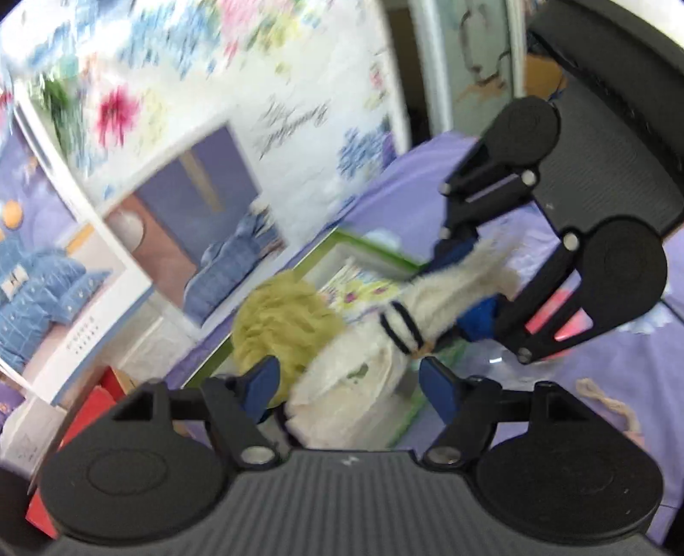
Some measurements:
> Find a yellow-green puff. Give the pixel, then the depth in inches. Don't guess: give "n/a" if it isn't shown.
column 283, row 311, 11.3 inches
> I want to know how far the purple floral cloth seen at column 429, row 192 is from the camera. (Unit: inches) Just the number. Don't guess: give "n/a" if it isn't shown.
20.3
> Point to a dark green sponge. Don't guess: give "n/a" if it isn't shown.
n/a
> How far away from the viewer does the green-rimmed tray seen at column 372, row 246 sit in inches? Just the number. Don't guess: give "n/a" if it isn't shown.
15.4
